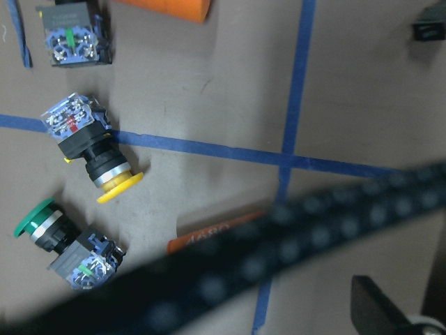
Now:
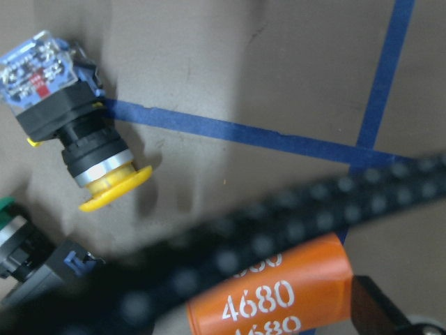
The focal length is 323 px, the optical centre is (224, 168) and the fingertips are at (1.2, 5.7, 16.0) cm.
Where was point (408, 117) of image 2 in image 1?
[314, 132]
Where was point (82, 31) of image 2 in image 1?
[96, 88]
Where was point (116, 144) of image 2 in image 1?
[119, 158]
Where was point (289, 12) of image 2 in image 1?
[227, 68]
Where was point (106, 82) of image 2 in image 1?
[112, 119]
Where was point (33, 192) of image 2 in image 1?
[66, 195]
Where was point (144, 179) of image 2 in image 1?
[137, 180]
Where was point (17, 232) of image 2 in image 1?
[57, 221]
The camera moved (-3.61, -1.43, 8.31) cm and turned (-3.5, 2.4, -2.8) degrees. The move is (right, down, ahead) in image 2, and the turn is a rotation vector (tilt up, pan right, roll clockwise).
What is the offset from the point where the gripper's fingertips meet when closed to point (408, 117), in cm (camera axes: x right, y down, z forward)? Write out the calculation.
In image 1: (314, 132)
Lens distortion: small
With the camera's turn undone = (314, 132) rotated by (3.5, -2.4, 2.8) degrees = (302, 116)
Disparity in x = 302 - 408 = -106 px
Pixels from centre = 302 - 224 = 78 px
Depth = (focal length × move right - pixels from centre × move ahead) / disparity = (323 × (-3.61) - 78 × 8.31) / (-106) = (-1166.03 - 648.18) / (-106) = -1814.21 / (-106) = 17.1 cm
Right of the camera = (x - centre x) × depth / focal length = (408 - 224) × 17.1 / 323 = 9.7 cm
Down from the camera = (y - centre y) × depth / focal length = (117 - 168) × 17.1 / 323 = -2.7 cm
From the fingertips = (right, down, depth) - fingertips = (9.7, -2.7, 17.1) - (1.2, 5.7, 16.0) = (8.5, -8.4, 1.1) cm
If I closed now, would that point be between the fingertips? no
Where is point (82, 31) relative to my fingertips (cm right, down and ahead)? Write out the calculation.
In image 1: (96, 88)
Lens distortion: small
With the camera's turn undone = (96, 88) rotated by (3.5, -2.4, 2.8) degrees = (82, 58)
Disparity in y = 58 - 31 = 27 px
Pixels from centre = 58 - 168 = -110 px
Depth = (focal length × move down - pixels from centre × move ahead) / disparity = (323 × (-1.43) - (-110) × 8.31) / 27 = (-461.89 - (-914.1)) / 27 = 452.21 / 27 = 16.7 cm
Right of the camera = (x - centre x) × depth / focal length = (82 - 224) × 16.7 / 323 = -7.3 cm
Down from the camera = (y - centre y) × depth / focal length = (31 - 168) × 16.7 / 323 = -7.1 cm
From the fingertips = (right, down, depth) - fingertips = (-7.3, -7.1, 16.7) - (1.2, 5.7, 16.0) = (-8.5, -12.8, 0.7) cm
If I closed now, would that point be between the fingertips? no
